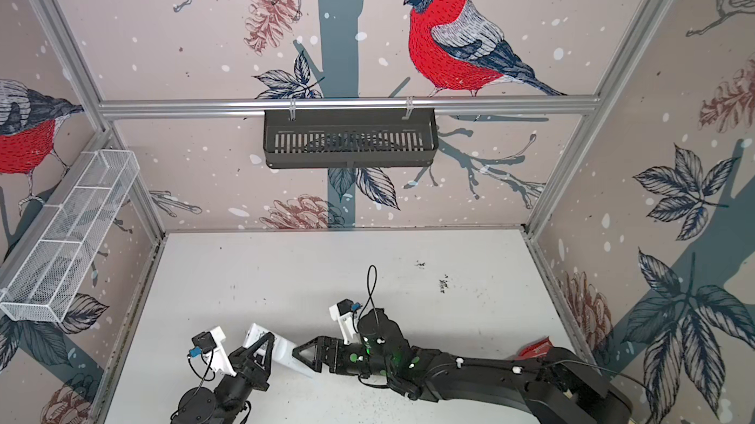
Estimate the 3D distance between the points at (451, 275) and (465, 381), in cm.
59.2
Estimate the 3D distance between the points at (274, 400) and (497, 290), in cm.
67.1
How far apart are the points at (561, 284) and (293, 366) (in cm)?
83.9
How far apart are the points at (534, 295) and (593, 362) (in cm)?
21.1
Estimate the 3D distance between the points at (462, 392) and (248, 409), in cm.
37.0
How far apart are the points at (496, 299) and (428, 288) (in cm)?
18.2
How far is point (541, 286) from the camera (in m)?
1.105
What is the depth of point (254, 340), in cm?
73.8
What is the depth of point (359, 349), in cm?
74.0
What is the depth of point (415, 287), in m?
1.105
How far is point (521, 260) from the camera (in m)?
1.171
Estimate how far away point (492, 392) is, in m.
0.542
